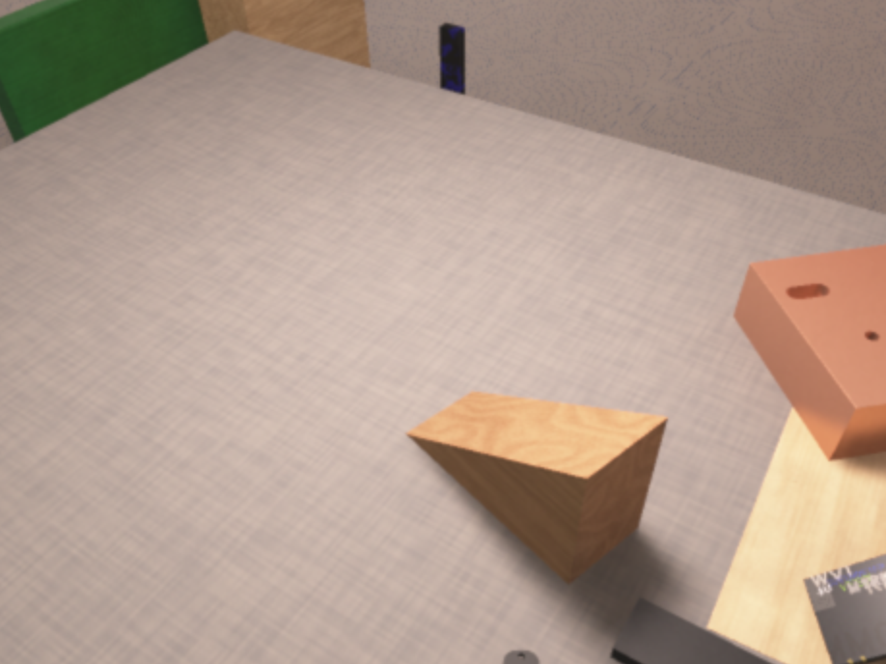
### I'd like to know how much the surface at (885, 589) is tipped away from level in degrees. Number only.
35

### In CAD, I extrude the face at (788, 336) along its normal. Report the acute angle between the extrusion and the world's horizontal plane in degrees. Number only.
1

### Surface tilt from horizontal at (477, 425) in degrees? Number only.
33

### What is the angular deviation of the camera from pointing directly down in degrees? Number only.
48

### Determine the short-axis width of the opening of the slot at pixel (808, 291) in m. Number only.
0.013

